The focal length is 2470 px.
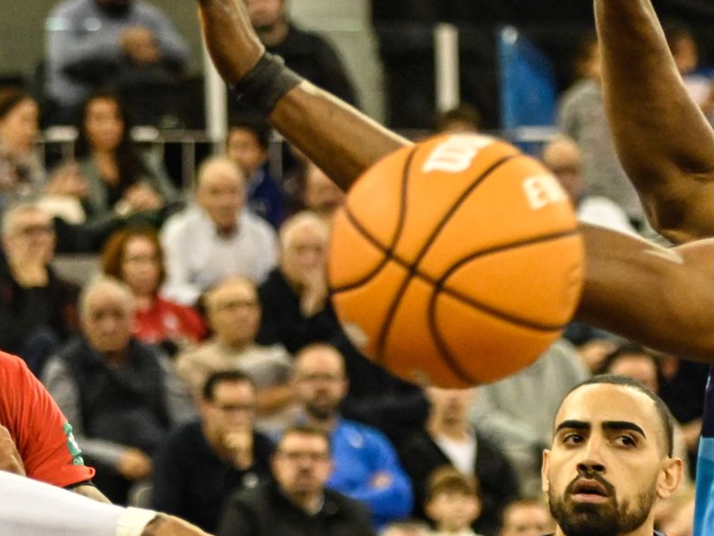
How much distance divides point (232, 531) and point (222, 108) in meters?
5.96

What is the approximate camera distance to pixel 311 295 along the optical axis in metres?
13.8

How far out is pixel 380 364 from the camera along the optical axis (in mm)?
4332

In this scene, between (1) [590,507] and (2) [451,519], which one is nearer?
(1) [590,507]

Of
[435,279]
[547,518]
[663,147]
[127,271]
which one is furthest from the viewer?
[127,271]

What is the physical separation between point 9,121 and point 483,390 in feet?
11.5

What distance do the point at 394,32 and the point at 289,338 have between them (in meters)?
3.71

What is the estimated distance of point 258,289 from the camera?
1403cm

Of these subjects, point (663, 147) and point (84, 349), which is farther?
point (84, 349)

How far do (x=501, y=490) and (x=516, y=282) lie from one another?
8796mm

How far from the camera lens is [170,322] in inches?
544

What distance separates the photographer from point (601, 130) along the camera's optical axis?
1554cm

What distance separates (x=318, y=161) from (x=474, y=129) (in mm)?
10703

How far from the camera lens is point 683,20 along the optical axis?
18691mm

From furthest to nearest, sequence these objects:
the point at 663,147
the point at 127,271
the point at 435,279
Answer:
the point at 127,271 > the point at 663,147 > the point at 435,279

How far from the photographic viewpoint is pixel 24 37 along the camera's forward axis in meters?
17.0

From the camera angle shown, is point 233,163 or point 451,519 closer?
point 451,519

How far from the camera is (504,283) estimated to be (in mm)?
4202

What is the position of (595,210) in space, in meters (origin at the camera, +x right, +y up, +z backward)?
(1.39, 0.34, -14.38)

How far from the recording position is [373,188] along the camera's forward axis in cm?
435

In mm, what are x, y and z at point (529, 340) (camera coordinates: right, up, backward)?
(296, -124, -4221)

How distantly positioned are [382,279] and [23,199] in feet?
35.1

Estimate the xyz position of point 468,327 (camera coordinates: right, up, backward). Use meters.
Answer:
(0.19, -0.10, -4.22)
